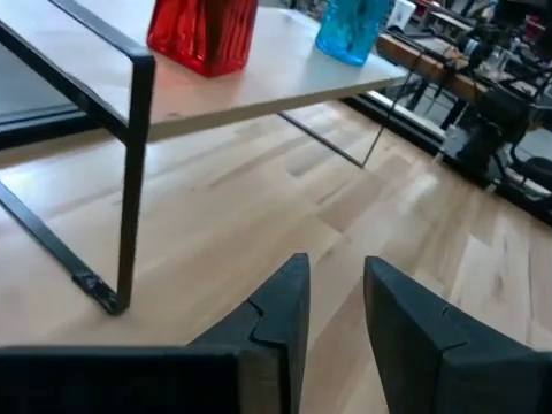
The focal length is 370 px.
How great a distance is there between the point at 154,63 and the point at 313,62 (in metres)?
0.234

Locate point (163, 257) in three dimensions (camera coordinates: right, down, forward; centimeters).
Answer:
(-9.2, 4.2, 31.7)

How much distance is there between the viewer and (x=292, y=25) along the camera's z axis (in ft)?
1.504

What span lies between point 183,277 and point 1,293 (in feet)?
0.381

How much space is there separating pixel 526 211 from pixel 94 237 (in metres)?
0.664

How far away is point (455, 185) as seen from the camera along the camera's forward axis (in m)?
0.609

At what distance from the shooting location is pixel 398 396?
0.249 ft

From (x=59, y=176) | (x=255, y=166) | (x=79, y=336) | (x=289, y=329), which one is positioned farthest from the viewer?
(x=255, y=166)

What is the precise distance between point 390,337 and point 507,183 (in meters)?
0.682

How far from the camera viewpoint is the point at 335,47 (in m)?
0.403

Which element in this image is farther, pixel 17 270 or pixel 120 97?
pixel 17 270

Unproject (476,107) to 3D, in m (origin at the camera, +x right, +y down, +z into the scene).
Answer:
(0.360, -0.179, 0.638)

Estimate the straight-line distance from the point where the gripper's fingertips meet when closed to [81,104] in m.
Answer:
0.163

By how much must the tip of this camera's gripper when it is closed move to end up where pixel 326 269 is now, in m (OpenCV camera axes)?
(0.030, 0.041, 0.253)

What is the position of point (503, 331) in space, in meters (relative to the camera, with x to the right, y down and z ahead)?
(0.236, 0.130, 0.365)

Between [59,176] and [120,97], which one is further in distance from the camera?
[59,176]

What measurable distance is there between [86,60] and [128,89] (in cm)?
3.5

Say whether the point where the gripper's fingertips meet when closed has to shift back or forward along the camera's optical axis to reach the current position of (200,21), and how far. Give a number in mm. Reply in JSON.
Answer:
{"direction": "forward", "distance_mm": 129}

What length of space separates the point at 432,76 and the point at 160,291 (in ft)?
5.260

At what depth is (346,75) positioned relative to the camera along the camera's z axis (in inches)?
14.48

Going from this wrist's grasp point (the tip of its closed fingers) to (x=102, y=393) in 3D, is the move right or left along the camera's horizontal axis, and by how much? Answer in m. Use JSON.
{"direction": "left", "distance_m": 0.036}

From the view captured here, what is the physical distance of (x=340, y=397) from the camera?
264 millimetres

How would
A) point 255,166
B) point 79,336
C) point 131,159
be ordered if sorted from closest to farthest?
point 131,159, point 79,336, point 255,166

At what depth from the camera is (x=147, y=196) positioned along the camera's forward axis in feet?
1.212

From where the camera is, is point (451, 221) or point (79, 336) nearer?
point (79, 336)

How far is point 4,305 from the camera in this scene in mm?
251

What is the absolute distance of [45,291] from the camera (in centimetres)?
26.6
